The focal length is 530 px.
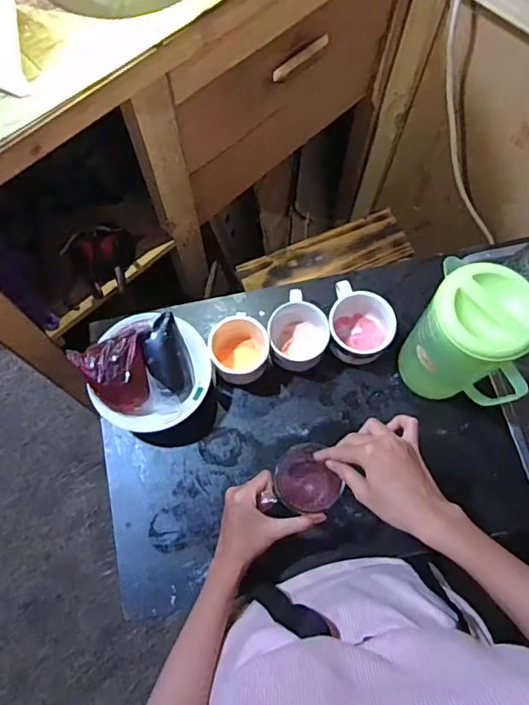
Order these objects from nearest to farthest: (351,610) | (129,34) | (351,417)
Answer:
(351,610)
(129,34)
(351,417)

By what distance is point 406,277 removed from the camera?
796 millimetres

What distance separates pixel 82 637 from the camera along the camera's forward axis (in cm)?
130.7

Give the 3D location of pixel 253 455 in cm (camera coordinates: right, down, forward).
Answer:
(-1.4, 13.6, 70.3)

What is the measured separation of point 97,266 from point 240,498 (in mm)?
414

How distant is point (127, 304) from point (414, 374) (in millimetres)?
531

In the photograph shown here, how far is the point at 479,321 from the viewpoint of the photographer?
0.54m

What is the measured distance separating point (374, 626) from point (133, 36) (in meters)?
0.61

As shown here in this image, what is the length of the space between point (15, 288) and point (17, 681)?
1.07 m

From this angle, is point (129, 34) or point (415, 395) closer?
point (129, 34)

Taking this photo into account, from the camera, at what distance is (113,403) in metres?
0.66

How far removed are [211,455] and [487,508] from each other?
36.8 cm

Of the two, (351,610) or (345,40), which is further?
(345,40)

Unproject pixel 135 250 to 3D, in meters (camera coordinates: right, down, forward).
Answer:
(-0.201, -0.158, 0.822)

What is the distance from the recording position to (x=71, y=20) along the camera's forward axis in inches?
21.31

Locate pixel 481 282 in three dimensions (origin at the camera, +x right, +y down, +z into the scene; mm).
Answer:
(228, -73, 555)

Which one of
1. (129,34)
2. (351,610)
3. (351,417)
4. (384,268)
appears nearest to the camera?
(351,610)

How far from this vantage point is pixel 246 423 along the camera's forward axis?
0.71m

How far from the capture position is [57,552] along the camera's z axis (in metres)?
1.33

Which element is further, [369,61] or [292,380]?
[369,61]

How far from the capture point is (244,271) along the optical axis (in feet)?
3.00

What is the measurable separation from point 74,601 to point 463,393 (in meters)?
1.12

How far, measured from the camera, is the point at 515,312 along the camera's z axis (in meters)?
0.54
